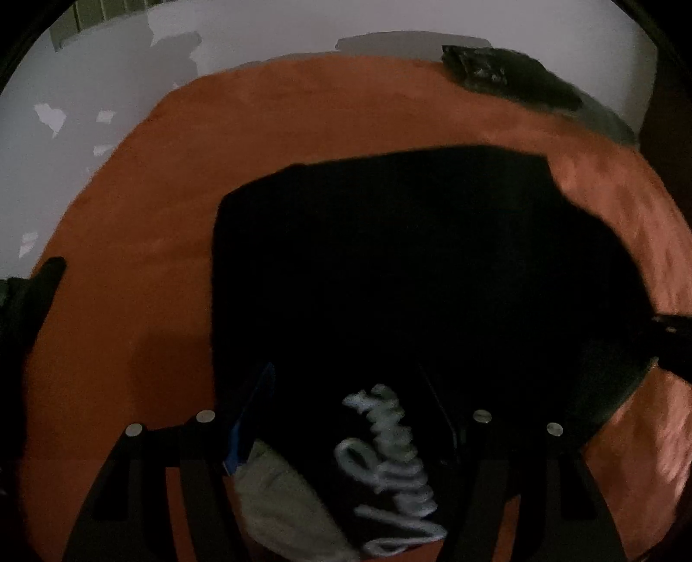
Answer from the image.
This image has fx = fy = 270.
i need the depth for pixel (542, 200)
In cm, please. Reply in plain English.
The distance from the camera to pixel (542, 200) is 17.4 centimeters.

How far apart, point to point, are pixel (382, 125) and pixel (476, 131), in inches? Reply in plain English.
The direct distance between pixel (382, 125) and pixel (476, 131) works out to 4.1 inches.

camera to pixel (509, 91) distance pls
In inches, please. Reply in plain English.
Relative to the camera, pixel (509, 91) sits at a depth of 11.6 inches.

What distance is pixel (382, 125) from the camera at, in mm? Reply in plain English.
Measured from the camera, pixel (382, 125) is 233 millimeters away.

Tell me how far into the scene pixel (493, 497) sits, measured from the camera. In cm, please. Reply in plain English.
Pixel (493, 497) sits 4.1 centimeters from the camera.

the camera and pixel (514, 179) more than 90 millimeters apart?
yes

